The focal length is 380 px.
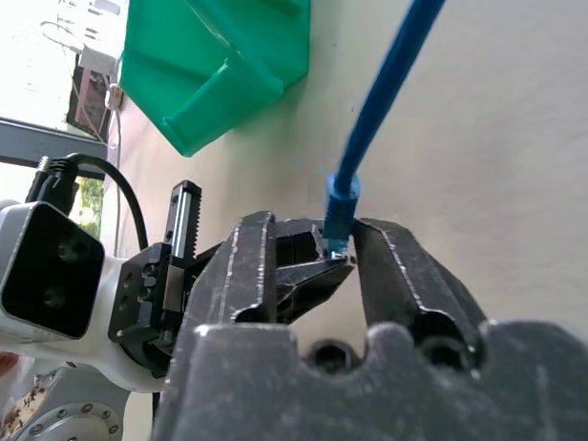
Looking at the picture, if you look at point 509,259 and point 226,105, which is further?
point 226,105

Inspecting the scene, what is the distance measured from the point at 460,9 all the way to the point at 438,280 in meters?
0.107

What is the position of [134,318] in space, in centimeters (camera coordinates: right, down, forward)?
(-6.1, 3.7, 14.3)

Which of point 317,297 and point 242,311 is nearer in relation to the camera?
point 242,311

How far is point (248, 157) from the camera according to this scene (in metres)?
0.244

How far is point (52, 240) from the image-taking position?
0.429 feet

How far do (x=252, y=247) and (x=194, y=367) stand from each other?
0.032 metres

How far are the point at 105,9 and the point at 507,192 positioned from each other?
70.6 centimetres

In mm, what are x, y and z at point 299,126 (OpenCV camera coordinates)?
(3, -50, 203)

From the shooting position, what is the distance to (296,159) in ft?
0.657

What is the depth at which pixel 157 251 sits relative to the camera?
15.2cm

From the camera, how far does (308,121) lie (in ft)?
0.646

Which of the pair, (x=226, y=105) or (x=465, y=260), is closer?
(x=465, y=260)

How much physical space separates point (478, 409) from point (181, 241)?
14.1cm

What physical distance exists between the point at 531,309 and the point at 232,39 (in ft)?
0.493

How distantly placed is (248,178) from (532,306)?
0.571ft

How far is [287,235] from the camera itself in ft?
0.442

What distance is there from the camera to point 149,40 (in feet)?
0.794

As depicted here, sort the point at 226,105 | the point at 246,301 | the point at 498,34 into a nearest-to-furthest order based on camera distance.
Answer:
the point at 246,301 → the point at 498,34 → the point at 226,105

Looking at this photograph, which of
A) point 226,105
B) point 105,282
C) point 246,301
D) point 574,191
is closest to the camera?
point 246,301

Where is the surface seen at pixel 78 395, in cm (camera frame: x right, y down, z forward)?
(-11.2, 9.1, 19.3)

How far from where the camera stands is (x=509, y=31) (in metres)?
0.115

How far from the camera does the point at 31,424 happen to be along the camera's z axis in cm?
18.2
